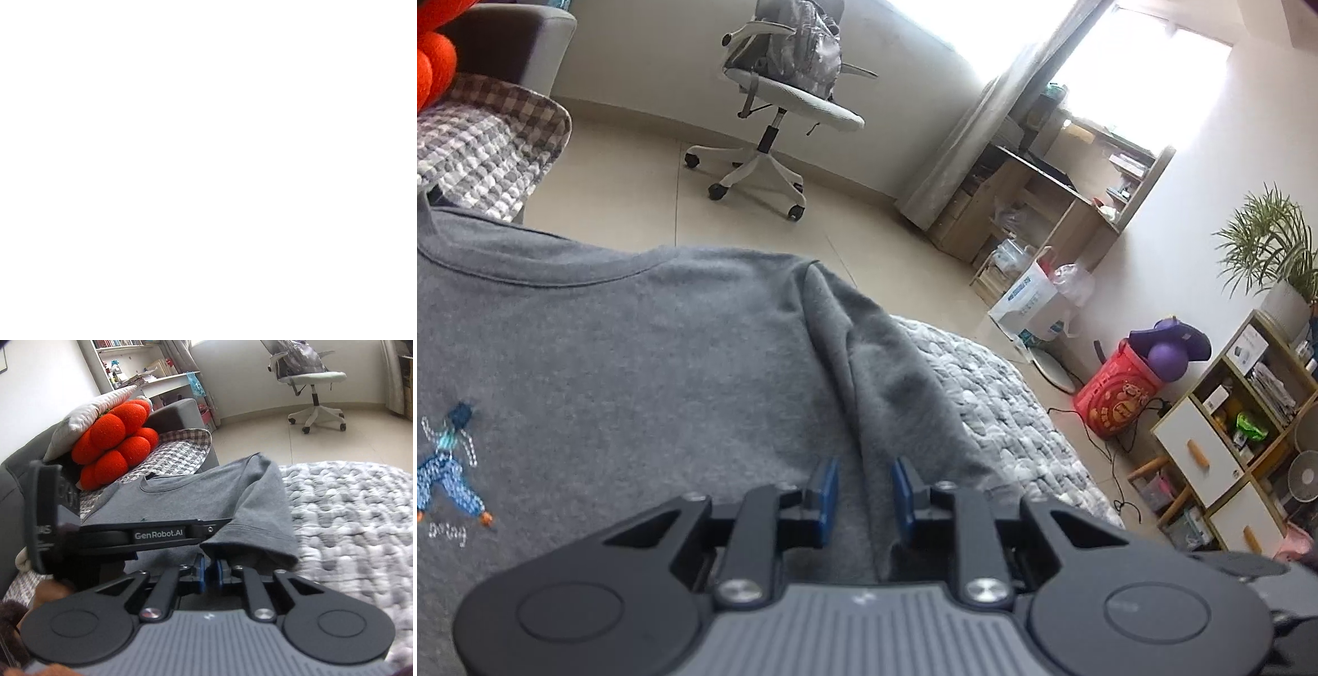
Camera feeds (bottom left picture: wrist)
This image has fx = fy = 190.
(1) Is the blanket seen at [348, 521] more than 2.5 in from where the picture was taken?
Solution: Yes.
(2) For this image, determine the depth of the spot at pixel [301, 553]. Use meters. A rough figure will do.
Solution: 0.16
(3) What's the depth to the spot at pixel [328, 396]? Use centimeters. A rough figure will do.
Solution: 146
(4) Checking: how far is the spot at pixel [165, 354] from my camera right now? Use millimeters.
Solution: 1572
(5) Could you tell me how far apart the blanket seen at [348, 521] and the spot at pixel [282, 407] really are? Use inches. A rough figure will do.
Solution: 82
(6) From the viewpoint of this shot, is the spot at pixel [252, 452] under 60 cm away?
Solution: No.
